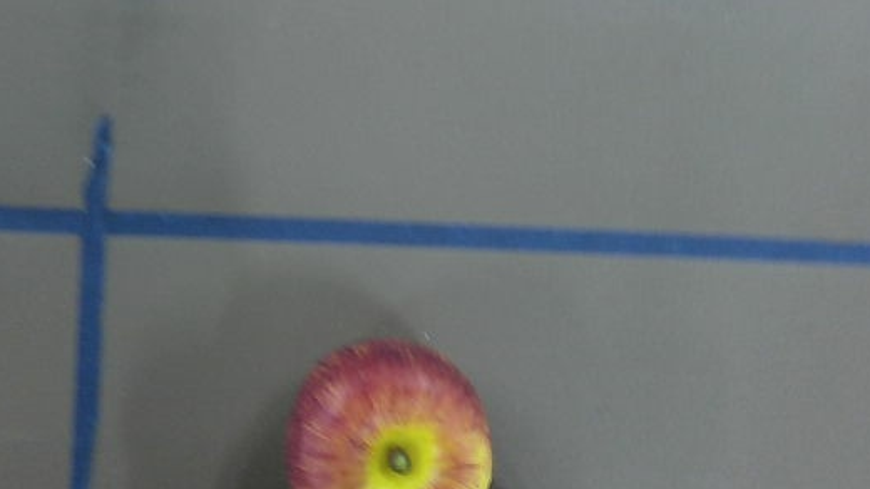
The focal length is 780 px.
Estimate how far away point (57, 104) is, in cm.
29.9
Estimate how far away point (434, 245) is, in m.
0.308
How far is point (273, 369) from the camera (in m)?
0.300
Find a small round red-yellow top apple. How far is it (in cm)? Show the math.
Position in the image: (387, 426)
Opposite edges: (288, 453), (485, 423)
Span in pixels = sqrt((485 - 288)^2 + (453 - 423)^2) = 199 px
Physical span: about 6.4 cm
Depth = focal length * physical span / span in pixels = 780 * 6.4 / 199 = 25.1 cm
